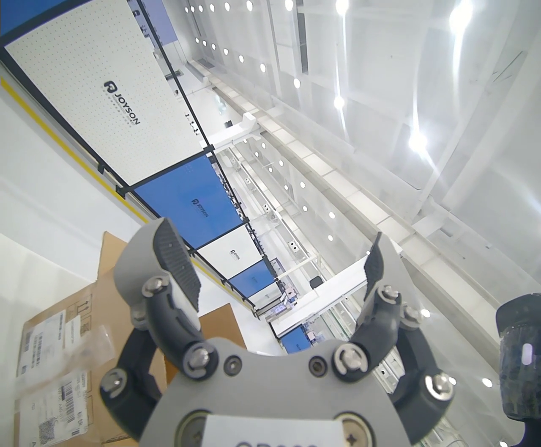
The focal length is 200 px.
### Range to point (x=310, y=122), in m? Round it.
6.5 meters

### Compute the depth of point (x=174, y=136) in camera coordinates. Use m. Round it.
2.2 meters

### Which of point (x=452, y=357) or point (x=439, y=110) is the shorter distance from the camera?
point (x=439, y=110)

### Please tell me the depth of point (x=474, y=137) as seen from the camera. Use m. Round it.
3.3 meters

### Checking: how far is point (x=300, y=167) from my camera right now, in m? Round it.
7.5 meters

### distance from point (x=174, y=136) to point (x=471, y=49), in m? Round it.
4.4 meters

